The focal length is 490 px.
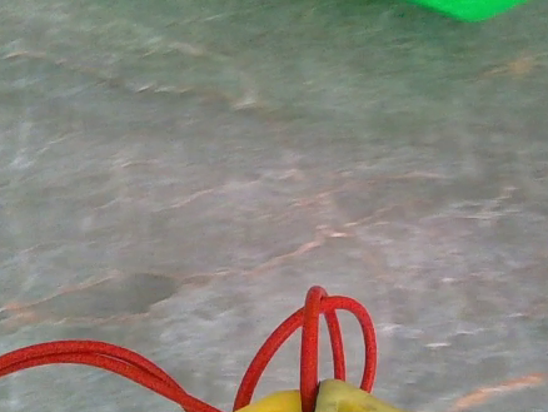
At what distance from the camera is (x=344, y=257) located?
0.220m

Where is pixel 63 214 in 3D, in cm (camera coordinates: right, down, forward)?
(-8.1, 0.4, 19.5)

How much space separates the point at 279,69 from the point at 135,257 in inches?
4.13

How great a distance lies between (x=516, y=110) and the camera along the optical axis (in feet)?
0.850

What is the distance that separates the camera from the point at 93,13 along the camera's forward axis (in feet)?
0.695

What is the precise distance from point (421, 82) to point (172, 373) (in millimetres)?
180

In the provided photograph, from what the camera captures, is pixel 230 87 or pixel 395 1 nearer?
pixel 230 87

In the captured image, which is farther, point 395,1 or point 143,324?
point 395,1

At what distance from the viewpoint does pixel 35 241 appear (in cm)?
19.1

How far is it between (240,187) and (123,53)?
2.89 inches

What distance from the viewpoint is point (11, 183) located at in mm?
192

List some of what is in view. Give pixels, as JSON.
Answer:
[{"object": "thin red cable", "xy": [314, 334]}]

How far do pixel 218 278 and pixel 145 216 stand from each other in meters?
0.039

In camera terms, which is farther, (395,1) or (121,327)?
(395,1)

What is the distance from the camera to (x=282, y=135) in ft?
0.731

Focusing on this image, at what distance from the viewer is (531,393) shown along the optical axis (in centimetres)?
23.1

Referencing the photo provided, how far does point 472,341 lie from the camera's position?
228mm

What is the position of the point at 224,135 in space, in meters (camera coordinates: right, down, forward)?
(-0.021, -0.030, 0.216)
